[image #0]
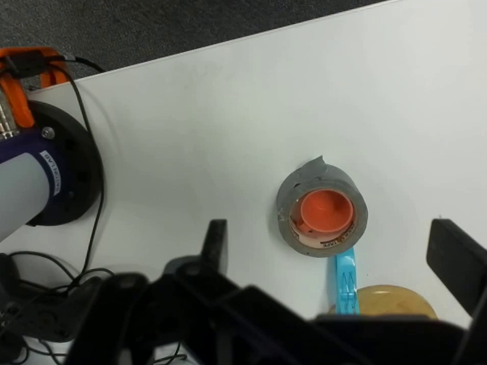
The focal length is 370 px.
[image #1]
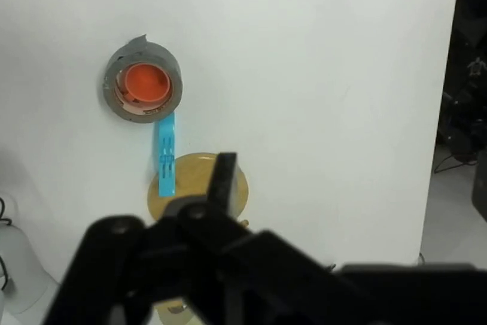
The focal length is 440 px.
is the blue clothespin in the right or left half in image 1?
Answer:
left
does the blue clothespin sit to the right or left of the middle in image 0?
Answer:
right
